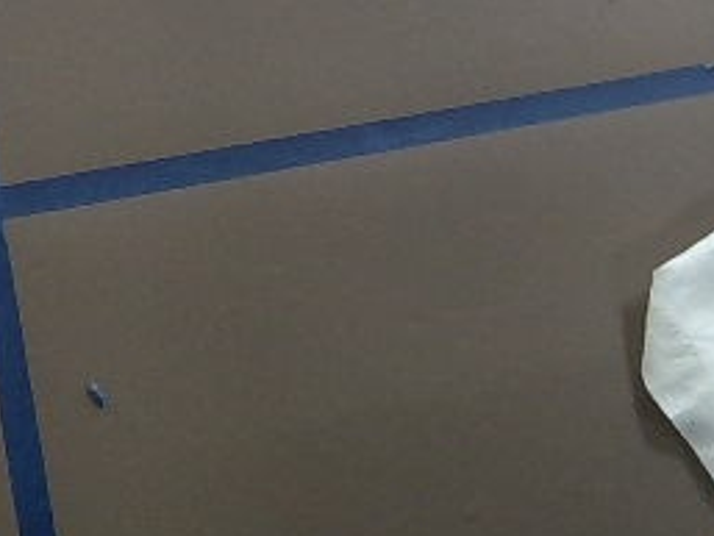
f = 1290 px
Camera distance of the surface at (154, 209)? Roughly 388 millimeters from the viewpoint.
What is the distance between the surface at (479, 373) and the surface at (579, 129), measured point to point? approx 84 millimeters
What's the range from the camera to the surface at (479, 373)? It's roughly 398 millimeters from the lens.
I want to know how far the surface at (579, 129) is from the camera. The camera is 409 millimeters from the surface at (579, 129).
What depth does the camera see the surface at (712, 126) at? Roughly 415 millimeters from the viewpoint.
